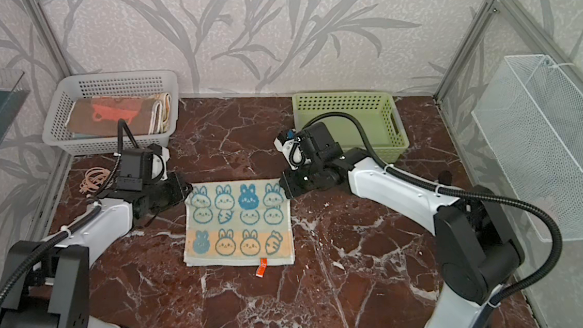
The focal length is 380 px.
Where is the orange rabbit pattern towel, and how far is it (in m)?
(161, 117), 1.103 m
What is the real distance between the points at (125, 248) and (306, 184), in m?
0.468
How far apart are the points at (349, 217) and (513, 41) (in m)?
0.613
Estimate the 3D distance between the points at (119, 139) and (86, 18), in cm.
49.3
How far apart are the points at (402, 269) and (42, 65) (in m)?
1.097
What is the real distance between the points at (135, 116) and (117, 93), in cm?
14.9
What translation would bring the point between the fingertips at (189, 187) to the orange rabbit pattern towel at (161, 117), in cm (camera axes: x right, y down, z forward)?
-10.7, -17.7, 17.3
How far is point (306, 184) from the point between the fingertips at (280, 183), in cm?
13.2
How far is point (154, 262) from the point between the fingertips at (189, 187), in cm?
19.3
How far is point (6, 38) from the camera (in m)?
0.930
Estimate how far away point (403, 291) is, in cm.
85.9
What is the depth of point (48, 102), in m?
1.104
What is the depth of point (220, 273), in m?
0.887
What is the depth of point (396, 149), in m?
1.042
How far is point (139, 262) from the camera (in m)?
0.902
